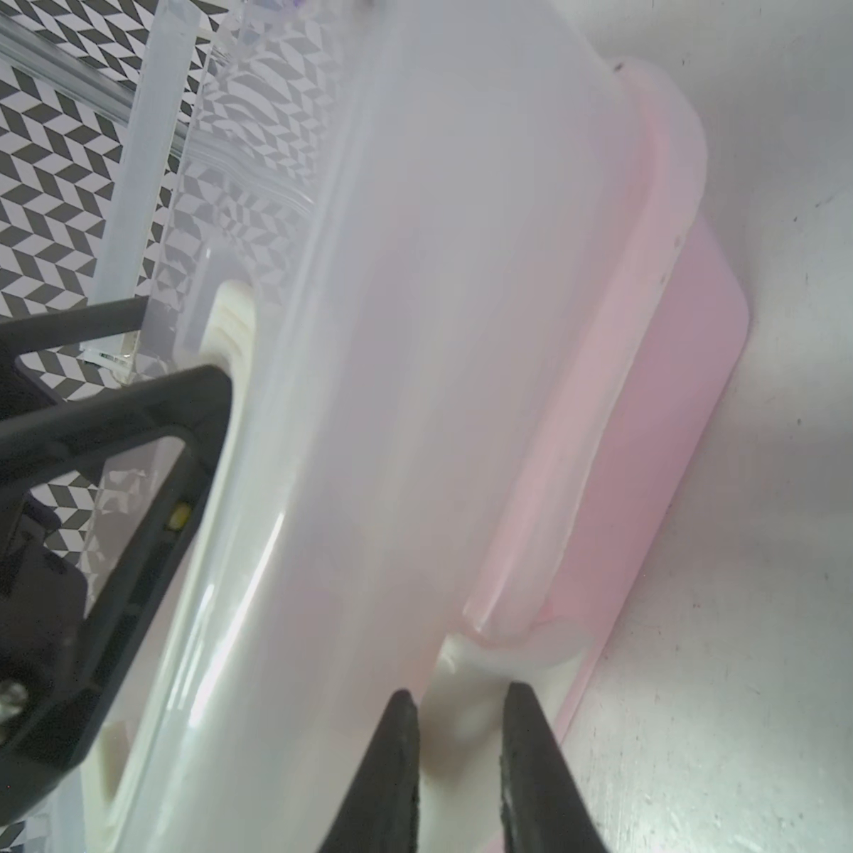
The pink toolbox seen at (669,456) is the target. How far do I shift sideways and vertically to align? Answer in a sentence.
The move is 2.8 inches to the right and 0.8 inches up.
Robot, how far up or down in your own frame do you need to shift to line up with the cream latch seen at (484,669)? Tell me briefly.
Estimate: 0.6 inches up.
If the gripper moves 6 inches in the direction it points, is it still short of the pink toolbox seen at (669,456), or not? (yes/no)
no
